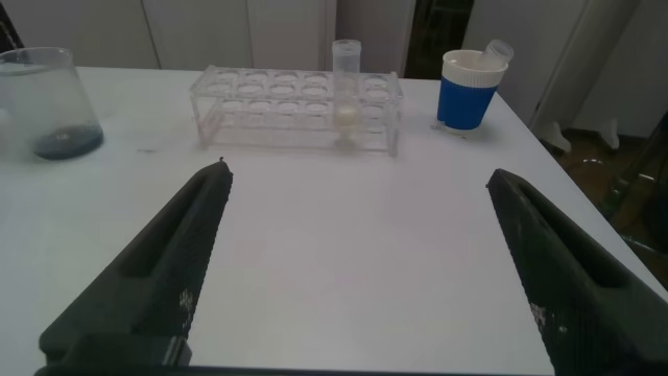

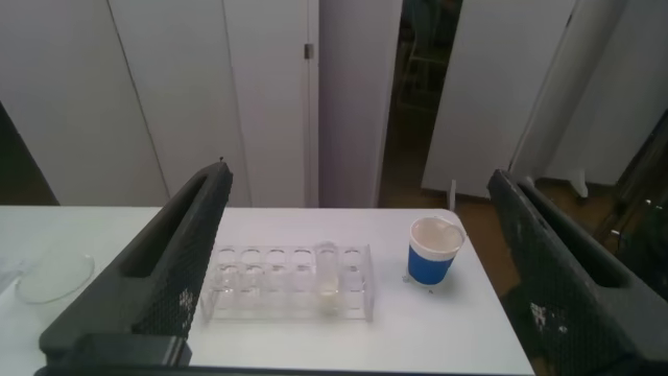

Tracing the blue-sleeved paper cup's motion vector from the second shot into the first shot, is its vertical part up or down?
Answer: up
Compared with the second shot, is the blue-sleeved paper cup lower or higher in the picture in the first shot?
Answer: higher
